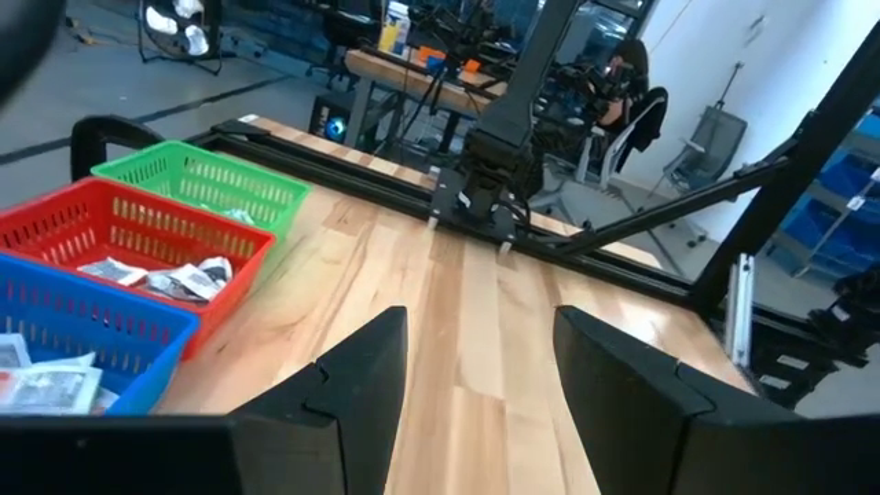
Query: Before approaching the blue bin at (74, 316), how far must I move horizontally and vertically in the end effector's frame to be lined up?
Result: left 23.2 cm; down 7.2 cm
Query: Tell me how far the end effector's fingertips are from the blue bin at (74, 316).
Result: 28.0 cm
